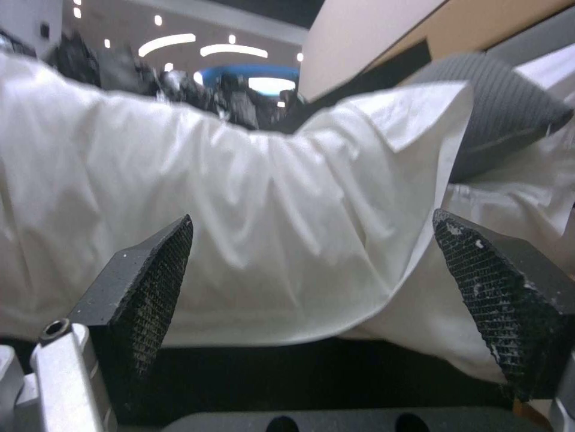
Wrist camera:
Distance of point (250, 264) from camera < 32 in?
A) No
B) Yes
B)

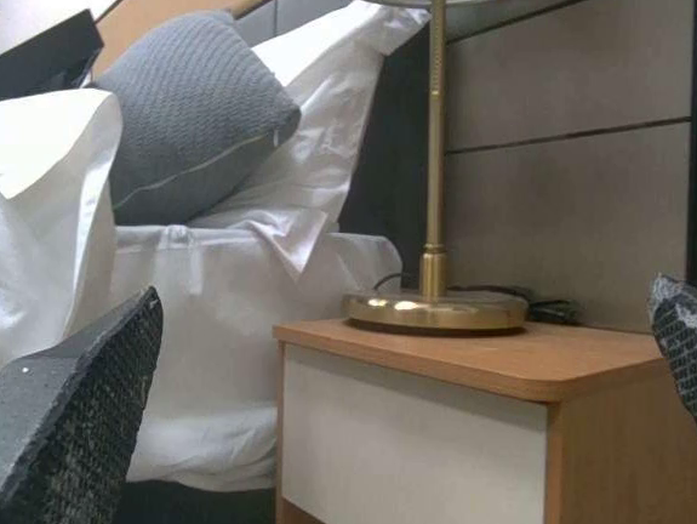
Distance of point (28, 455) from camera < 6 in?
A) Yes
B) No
A)

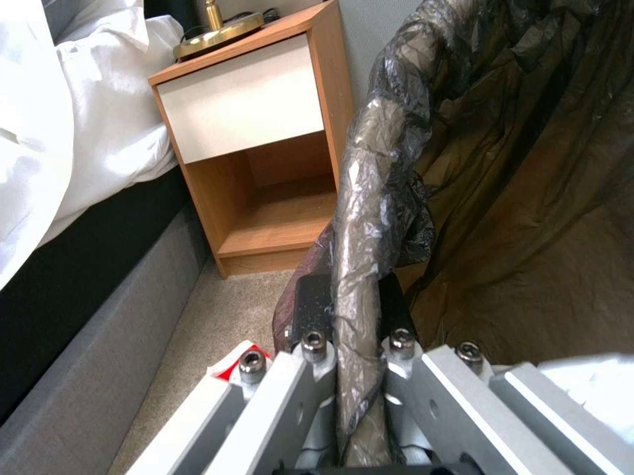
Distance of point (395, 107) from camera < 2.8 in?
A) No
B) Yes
A)

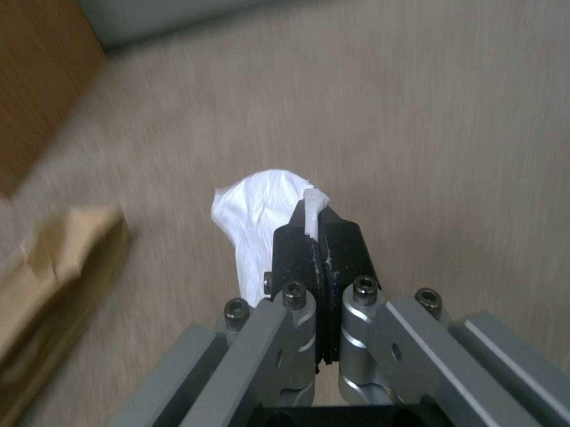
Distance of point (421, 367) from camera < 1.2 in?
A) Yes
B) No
B)

